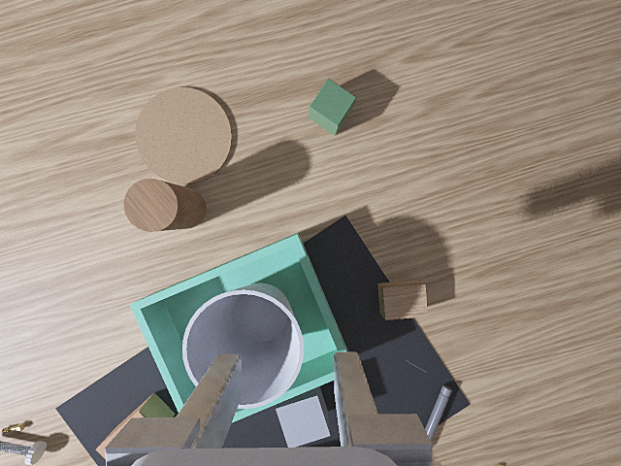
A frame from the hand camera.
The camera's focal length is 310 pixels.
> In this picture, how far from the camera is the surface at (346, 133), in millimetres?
About 310 mm
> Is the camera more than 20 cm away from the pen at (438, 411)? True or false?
True
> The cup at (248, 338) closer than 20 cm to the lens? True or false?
False
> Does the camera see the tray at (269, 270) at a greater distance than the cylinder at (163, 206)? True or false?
True
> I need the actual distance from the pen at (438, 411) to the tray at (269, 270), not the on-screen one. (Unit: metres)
About 0.221 m
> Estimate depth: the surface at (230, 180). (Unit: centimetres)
About 30.9 cm
